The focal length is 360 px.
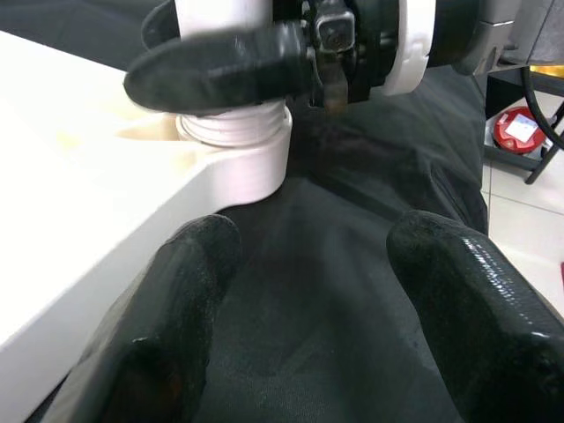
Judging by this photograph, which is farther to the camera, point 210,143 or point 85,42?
point 85,42

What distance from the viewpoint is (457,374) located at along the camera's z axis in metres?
0.067

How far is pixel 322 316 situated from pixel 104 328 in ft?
0.278

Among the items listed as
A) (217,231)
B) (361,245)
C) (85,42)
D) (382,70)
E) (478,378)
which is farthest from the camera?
(85,42)

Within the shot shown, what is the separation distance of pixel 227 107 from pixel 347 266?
3.04 inches

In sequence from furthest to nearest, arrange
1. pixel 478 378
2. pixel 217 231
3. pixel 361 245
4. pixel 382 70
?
pixel 361 245 > pixel 382 70 > pixel 217 231 > pixel 478 378

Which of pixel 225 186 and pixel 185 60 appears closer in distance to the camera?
pixel 185 60

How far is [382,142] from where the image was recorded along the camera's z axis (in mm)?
199

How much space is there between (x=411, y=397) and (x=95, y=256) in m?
0.104

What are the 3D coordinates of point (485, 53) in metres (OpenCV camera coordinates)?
(0.068, -0.053, 0.120)

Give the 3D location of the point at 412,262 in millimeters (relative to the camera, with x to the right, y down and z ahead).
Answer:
(31, 13, 86)

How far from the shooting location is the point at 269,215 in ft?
0.524

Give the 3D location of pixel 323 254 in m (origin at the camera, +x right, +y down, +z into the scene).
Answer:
(0.016, 0.018, 0.148)

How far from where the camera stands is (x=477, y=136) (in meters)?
0.213

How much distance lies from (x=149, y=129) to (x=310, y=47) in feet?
0.258

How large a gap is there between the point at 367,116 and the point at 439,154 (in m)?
0.047

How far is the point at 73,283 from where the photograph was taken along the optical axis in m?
0.090

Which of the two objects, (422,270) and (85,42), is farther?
(85,42)

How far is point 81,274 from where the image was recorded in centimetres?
9.1

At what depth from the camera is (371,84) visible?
0.122 m

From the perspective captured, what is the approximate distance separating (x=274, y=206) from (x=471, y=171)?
0.360 ft

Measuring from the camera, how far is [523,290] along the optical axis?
6.1 centimetres

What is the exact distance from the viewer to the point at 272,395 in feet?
0.365
